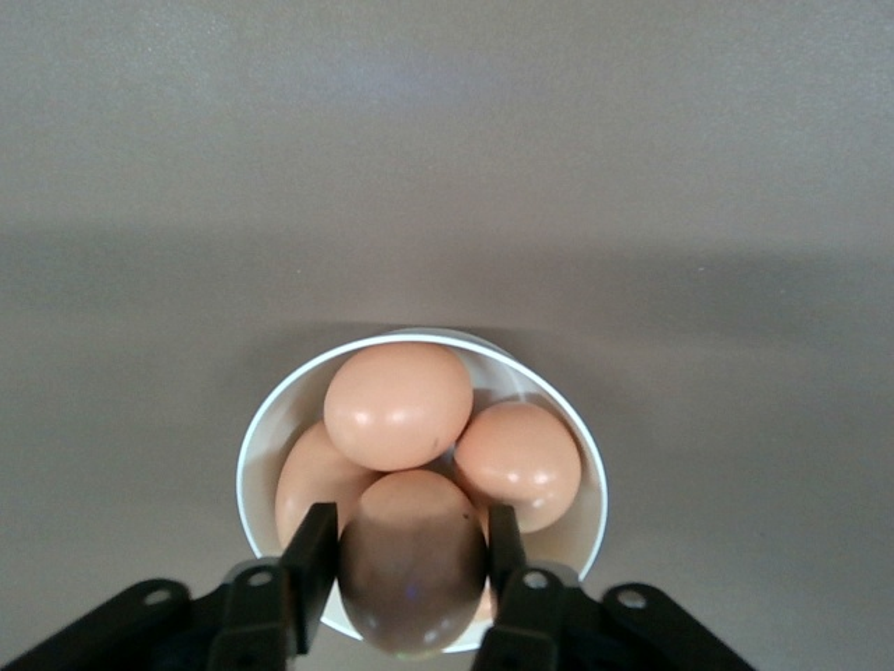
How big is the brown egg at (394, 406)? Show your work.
True size ~ 4.5 cm
Opposite edges: (324, 406), (471, 406)
Size in the image = 471 - 324 = 147 px
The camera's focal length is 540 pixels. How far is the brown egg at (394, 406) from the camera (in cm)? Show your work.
Depth = focal length * true size / size in the image = 540 * 4.5 / 147 = 16.5 cm
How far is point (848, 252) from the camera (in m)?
0.186
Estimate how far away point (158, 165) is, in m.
0.188
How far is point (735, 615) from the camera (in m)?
0.237
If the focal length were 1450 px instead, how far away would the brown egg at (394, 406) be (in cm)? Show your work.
Depth = focal length * true size / size in the image = 1450 * 4.5 / 147 = 44.4 cm
